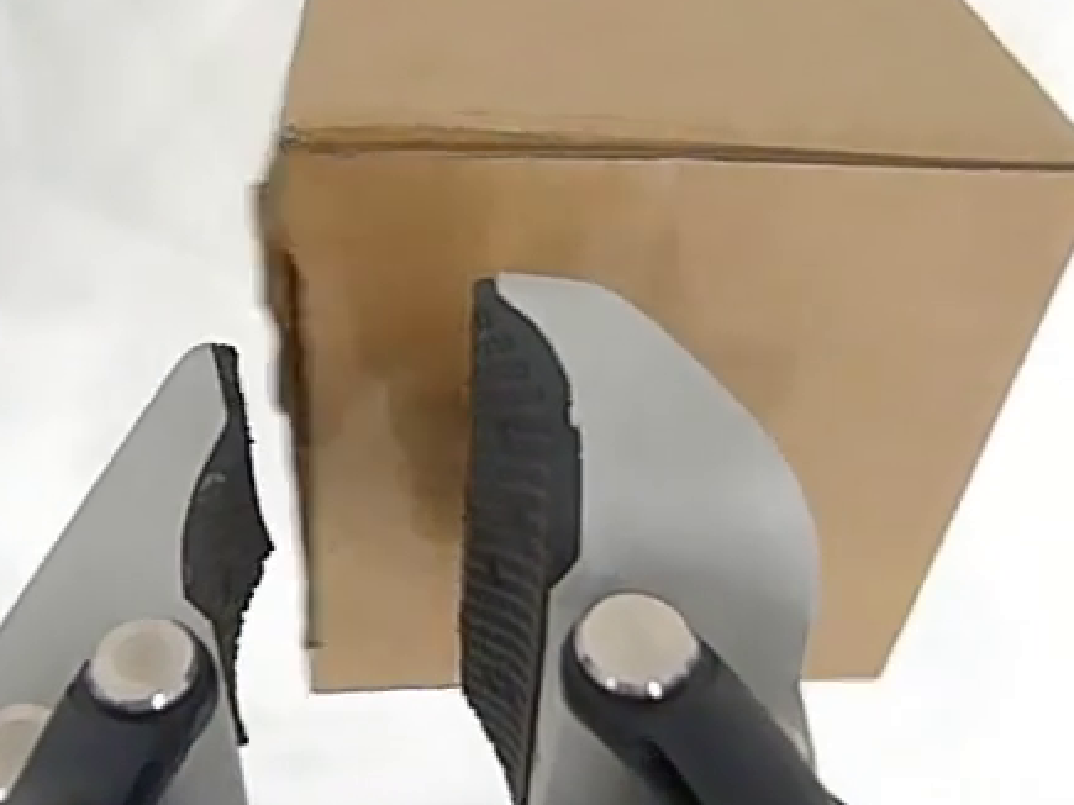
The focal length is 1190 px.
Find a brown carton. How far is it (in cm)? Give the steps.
Pixel: (717, 100)
Endpoints: (270, 279), (1055, 279)
Size in the image = 1055 - 270 = 785 px
Actual size ≈ 8.4 cm
Distance = focal length * actual size / size in the image = 1190 * 8.4 / 785 = 12.7 cm
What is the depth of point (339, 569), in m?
0.142
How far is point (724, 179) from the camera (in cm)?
11.3
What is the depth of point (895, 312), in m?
0.126
